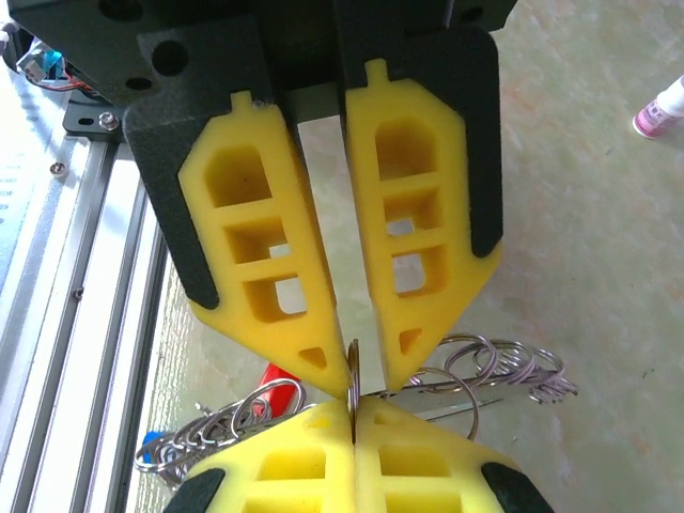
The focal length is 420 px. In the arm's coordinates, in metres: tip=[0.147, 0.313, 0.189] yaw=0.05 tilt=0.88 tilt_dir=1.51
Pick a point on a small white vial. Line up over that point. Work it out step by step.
Small white vial: at (664, 111)
Spot straight below the gripper: (315, 440)
Gap right in the image ≈ 0.292 m
Gap up in the image ≈ 0.251 m
Image right, in the arm's axes = (cos(yaw), sin(yaw)) = (cos(0.05), sin(0.05)) = (0.999, 0.050)
Image up, in the arm's axes = (-sin(yaw), cos(yaw)) = (-0.050, 0.999)
Move = gap right × image right + gap up × image up = 0.292 × (0.999, 0.050) + 0.251 × (-0.050, 0.999) = (0.279, 0.265) m
New position = tip + move = (0.147, 0.313) + (0.279, 0.265) = (0.426, 0.578) m
Length of the move = √(0.279² + 0.265²) = 0.385 m
Already lined up (within 0.02 m)? 0.385 ≥ 0.02, so no
